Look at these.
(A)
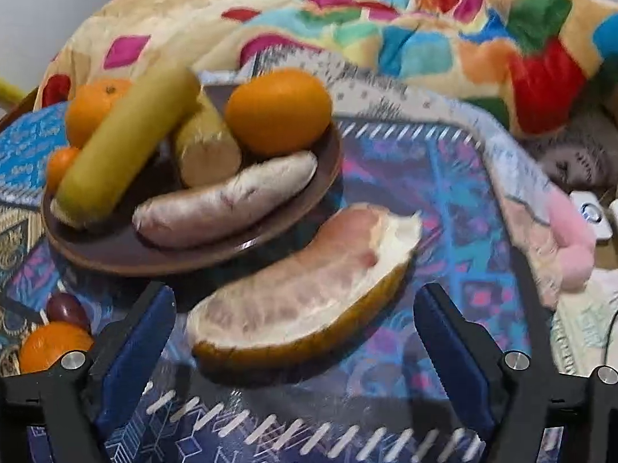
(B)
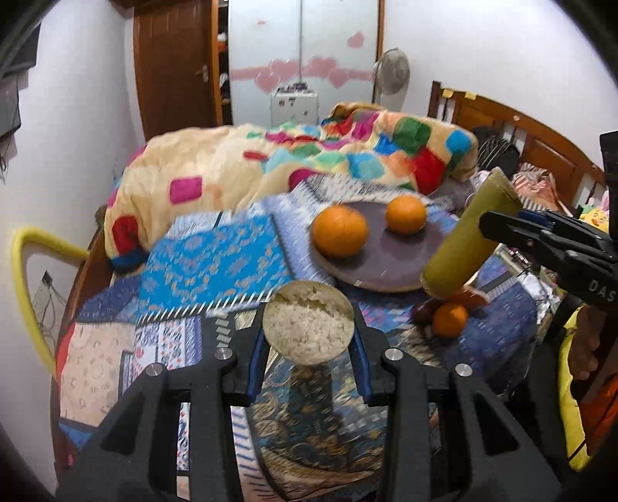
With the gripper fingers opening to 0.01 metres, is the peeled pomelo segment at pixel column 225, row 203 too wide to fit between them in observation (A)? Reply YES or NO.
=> YES.
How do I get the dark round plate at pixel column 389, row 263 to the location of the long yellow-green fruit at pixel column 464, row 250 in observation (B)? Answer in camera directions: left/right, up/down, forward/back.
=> 0.008 metres to the right, 0.018 metres up and 0.148 metres back.
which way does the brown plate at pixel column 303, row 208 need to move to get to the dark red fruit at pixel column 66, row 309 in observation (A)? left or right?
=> Left.
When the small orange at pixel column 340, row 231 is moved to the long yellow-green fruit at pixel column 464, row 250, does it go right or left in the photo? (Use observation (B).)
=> Right.
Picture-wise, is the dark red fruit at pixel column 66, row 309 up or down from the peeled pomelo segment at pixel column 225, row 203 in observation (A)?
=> Down.
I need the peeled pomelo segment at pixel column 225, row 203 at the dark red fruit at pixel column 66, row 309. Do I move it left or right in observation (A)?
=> Left.
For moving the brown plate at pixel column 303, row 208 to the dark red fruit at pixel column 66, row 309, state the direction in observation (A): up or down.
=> Down.
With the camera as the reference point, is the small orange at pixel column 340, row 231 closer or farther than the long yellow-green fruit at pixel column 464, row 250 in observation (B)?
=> Farther.
